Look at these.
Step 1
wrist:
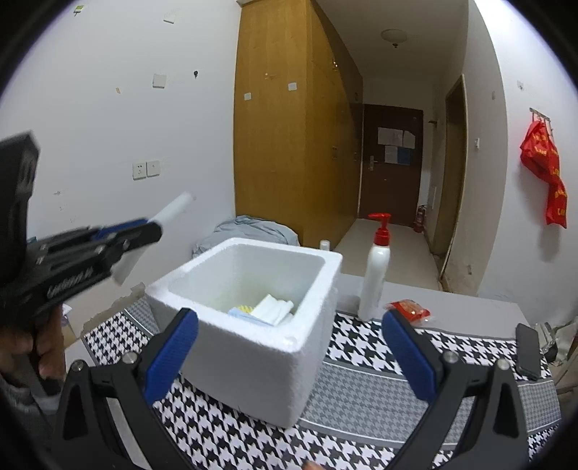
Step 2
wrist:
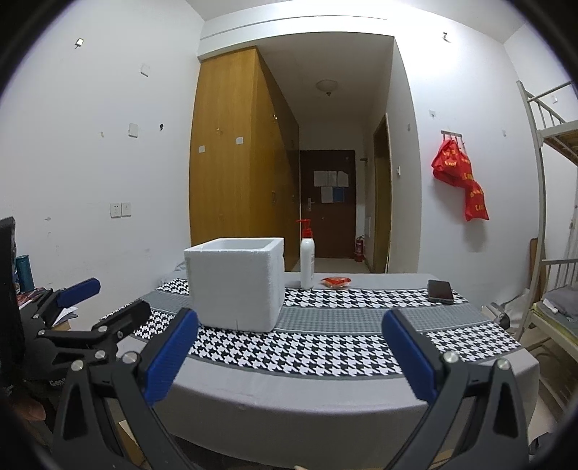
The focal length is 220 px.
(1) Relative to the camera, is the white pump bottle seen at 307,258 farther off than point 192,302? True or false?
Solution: True.
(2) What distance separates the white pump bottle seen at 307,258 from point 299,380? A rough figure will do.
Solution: 15 inches.
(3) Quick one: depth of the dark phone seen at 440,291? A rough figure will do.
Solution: 20 inches.
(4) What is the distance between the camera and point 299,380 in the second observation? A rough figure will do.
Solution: 11 inches.
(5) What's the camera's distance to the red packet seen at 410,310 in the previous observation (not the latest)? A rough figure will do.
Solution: 15 inches.
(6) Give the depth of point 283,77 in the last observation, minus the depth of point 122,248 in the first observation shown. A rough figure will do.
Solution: 78 inches.
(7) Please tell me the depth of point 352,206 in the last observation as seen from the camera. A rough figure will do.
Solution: 156 inches.
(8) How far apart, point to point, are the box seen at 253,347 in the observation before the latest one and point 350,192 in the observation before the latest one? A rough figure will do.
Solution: 119 inches.
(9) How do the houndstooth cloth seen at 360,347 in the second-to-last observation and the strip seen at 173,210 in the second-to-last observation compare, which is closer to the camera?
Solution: The strip.
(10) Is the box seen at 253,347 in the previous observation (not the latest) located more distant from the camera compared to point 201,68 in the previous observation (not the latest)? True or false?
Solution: False.
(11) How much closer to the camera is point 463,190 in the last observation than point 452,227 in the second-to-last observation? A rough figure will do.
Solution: 36 inches.
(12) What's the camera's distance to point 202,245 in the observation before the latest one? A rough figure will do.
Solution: 53 inches.
